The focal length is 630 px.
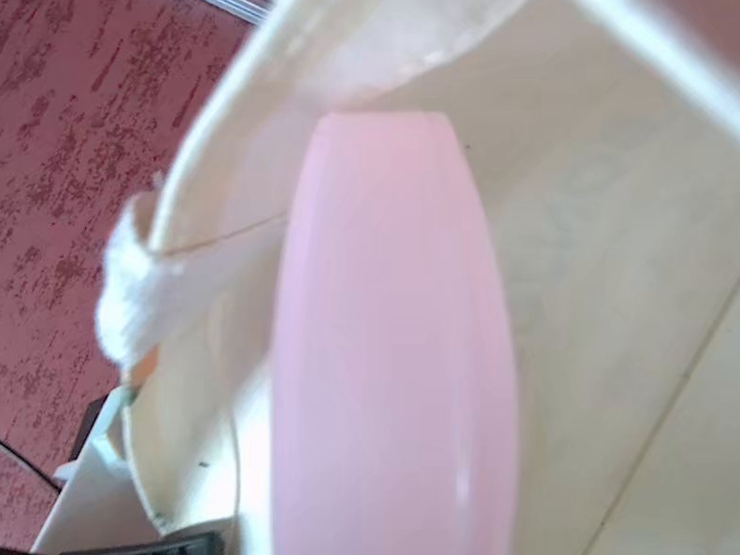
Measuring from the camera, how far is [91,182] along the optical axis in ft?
2.12

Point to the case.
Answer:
(389, 432)

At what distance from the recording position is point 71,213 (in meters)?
0.64

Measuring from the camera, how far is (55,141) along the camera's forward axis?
0.65 meters

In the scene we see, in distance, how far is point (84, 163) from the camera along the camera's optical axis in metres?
0.65

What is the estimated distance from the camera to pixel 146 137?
0.67 metres

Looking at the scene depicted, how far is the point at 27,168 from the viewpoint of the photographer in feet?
2.08

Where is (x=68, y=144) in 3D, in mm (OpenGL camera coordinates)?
(-310, 130, -647)

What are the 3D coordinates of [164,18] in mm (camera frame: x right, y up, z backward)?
(-229, 272, -695)

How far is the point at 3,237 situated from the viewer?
24.29 inches

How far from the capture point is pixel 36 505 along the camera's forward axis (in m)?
0.58
